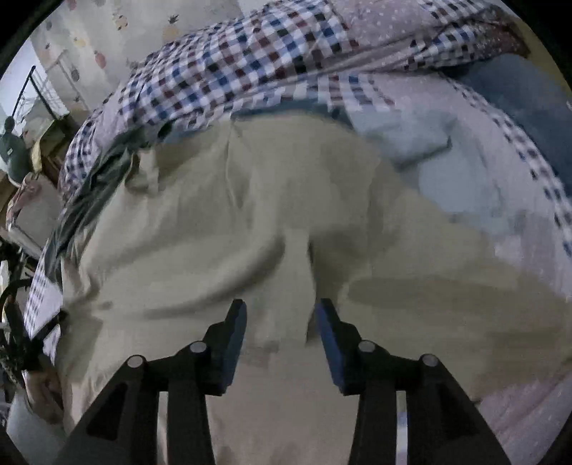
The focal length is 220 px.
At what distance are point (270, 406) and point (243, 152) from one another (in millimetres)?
220

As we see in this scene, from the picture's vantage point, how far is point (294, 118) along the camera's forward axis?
0.576ft

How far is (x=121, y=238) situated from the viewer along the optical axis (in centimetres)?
22.1

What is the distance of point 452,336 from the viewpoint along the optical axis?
126 millimetres

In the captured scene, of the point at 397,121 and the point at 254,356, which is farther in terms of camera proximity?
the point at 397,121

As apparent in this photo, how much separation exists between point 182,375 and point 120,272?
0.227m

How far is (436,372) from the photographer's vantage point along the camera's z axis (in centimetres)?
5.7

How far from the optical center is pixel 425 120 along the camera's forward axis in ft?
0.616

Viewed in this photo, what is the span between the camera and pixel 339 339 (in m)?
0.084

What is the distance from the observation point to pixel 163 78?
387 millimetres

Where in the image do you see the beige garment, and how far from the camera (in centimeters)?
[215, 233], 19.1 centimeters

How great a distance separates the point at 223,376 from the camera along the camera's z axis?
0.220 ft

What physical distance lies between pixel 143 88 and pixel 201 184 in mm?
528

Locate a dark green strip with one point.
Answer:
(89, 190)

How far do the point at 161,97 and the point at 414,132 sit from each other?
1.925ft

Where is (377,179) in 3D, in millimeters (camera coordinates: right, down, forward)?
(79, -57, 167)

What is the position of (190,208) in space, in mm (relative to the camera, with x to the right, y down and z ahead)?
(-88, -38, 197)

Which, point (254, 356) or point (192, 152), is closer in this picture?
point (254, 356)

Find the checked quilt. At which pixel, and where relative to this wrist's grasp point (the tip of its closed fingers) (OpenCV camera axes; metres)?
(250, 61), offset (-0.073, -0.462, 0.238)

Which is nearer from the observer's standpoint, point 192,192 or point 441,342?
point 441,342
